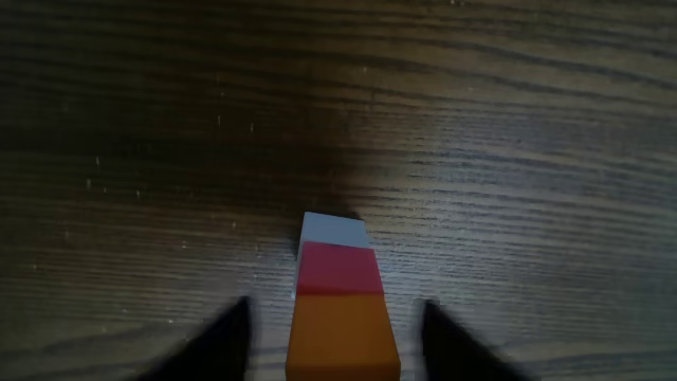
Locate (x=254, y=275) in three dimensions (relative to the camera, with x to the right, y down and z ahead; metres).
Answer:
(-0.035, 0.038, 0.155)

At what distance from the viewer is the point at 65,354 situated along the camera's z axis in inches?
6.53

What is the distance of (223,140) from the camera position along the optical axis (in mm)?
138

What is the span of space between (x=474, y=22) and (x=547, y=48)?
0.100ft

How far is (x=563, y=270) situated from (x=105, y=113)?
0.689ft

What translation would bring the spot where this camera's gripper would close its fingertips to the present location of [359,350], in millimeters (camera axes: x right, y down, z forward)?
(6, 1, -17)

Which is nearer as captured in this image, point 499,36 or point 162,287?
point 499,36

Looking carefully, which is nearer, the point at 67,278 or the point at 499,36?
the point at 499,36

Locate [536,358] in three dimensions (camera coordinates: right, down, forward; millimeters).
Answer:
(105, 85, 173)

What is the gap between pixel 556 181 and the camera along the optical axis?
0.478 ft

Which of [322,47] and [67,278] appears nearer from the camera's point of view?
[322,47]

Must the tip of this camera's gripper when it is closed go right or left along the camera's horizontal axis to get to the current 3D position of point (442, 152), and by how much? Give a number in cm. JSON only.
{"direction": "right", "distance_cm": 4.6}

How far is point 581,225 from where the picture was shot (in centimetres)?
15.2

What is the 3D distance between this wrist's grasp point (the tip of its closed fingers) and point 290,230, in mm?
59

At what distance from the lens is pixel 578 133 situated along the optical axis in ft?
0.46

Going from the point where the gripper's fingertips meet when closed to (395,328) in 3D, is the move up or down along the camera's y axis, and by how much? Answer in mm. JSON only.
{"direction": "down", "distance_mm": 31}

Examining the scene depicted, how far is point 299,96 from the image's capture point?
13.4cm

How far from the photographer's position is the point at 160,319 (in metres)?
0.16

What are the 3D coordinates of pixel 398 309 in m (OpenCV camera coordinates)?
(0.032, 0.056, 0.163)

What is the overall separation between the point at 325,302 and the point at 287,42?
94 mm

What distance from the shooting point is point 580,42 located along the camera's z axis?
0.426 feet

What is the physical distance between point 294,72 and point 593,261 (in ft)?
0.52

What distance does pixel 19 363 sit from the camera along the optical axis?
0.17 metres

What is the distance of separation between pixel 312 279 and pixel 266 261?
0.188 feet

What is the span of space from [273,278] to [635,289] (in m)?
0.17
